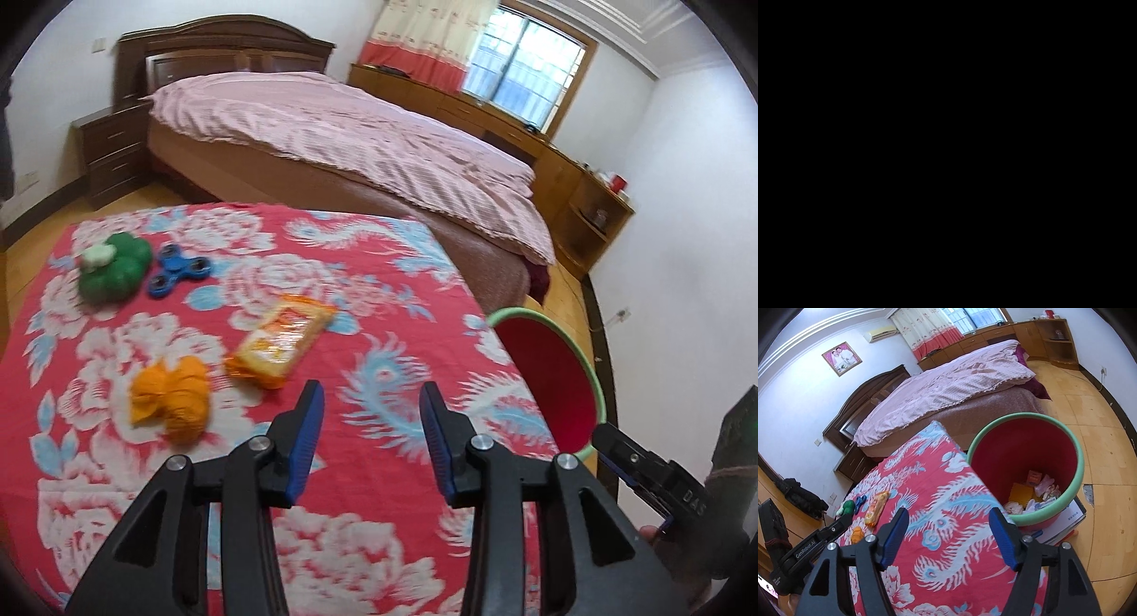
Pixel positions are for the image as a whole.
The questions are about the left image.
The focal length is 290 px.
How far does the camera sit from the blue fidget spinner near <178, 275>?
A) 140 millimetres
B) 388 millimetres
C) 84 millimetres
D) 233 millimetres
D
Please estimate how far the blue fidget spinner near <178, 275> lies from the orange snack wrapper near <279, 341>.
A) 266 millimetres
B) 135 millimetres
B
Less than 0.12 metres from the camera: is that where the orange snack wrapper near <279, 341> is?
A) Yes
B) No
B
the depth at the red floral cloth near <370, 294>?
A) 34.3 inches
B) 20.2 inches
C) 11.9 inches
C
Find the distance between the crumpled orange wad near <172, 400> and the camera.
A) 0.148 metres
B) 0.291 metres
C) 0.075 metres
A
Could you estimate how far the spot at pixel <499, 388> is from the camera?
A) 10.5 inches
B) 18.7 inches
A
